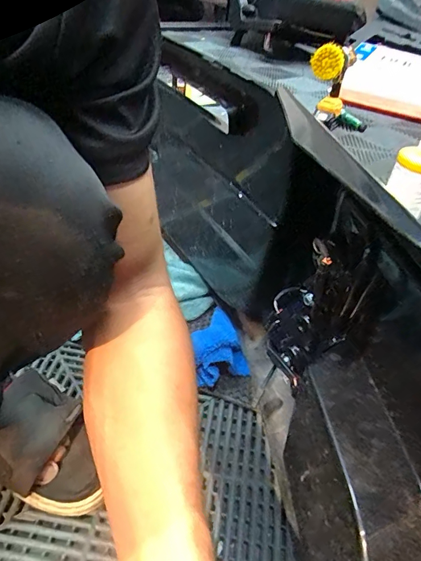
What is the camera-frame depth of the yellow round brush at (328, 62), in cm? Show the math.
Edge pixels: (328, 42), (328, 81)
Actual span across the line of sight: about 12.4 cm
Apparent span = 81 - 42 = 39 px
Focal length: about 410 px
Distance = focal length * actual span / apparent span = 410 * 12.4 / 39 = 130.4 cm
